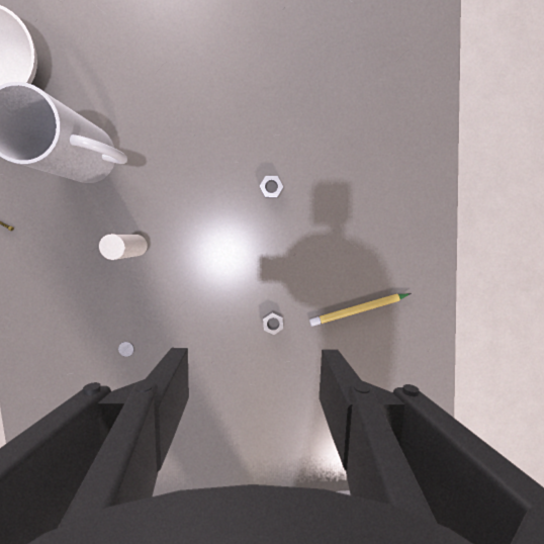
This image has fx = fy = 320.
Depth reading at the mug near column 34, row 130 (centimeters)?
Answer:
35.6
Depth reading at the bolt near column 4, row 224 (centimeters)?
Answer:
40.8
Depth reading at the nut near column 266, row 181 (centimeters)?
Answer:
40.0
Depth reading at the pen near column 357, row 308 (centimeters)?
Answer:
42.4
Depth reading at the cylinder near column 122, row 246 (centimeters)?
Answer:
35.1
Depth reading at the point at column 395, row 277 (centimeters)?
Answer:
43.1
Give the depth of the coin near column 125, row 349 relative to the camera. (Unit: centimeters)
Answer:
43.2
